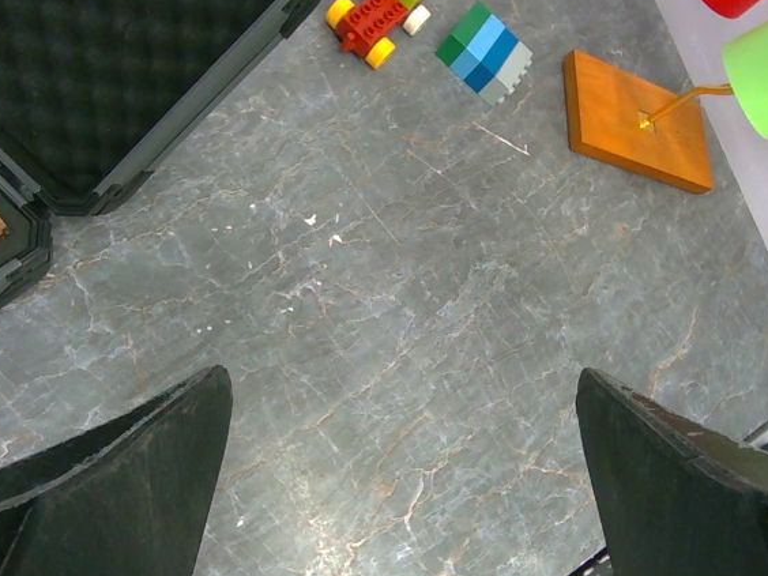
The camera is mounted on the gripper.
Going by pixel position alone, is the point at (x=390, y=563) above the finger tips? no
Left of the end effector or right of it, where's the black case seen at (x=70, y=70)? left
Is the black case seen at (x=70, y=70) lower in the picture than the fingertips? no
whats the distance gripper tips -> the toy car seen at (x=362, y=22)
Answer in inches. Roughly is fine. 18
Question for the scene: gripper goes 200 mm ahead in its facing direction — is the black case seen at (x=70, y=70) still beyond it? yes
